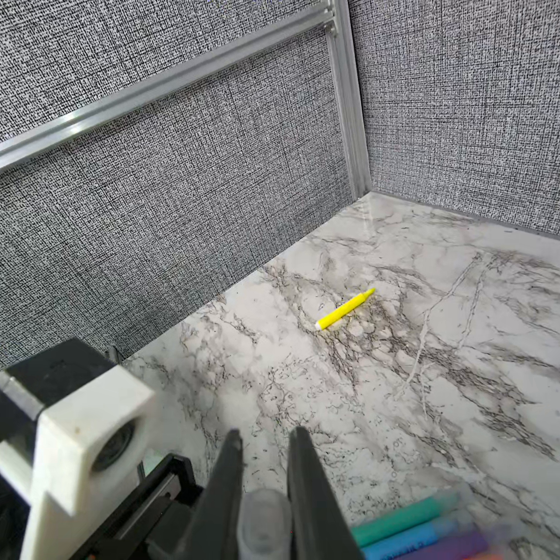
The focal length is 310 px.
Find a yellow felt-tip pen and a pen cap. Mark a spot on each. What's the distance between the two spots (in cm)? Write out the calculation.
Yellow felt-tip pen: at (358, 298), depth ≈ 53.2 cm
Pen cap: at (265, 510), depth ≈ 7.3 cm
Offset in the image plane ≈ 15.1 cm
Depth offset = 53.2 - 7.3 = 45.9 cm
Straight-line distance = √(offset in the image plane² + depth offset²) = √(15.1² + 45.9²) = 48.3 cm
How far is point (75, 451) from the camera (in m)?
0.089
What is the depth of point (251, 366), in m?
0.513
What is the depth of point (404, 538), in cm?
28.9
